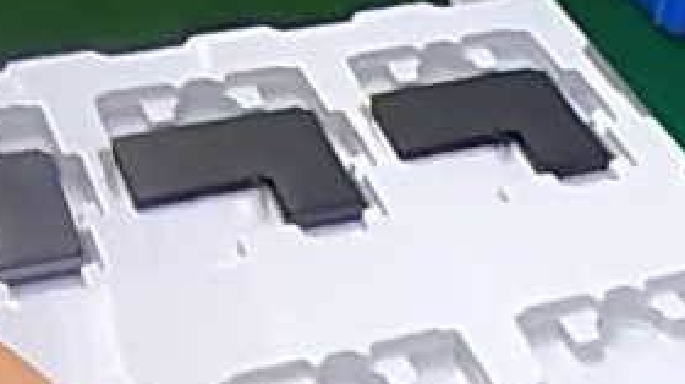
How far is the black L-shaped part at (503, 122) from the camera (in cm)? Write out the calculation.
Edges: (372, 113), (602, 142)
Actual span ≈ 8.8 cm
Span in the image = √((602 − 372)² + (142 − 113)²) = 232 px
Focal length ≈ 1390 px
Distance from the camera = focal length × actual span / span in the image = 1390 × 8.8 / 232 = 52.7 cm
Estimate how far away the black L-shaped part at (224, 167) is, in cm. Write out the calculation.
Edges: (125, 185), (343, 165)
Actual span ≈ 7.9 cm
Span in the image = √((343 − 125)² + (185 − 165)²) = 219 px
Distance from the camera = focal length × actual span / span in the image = 1390 × 7.9 / 219 = 50.1 cm
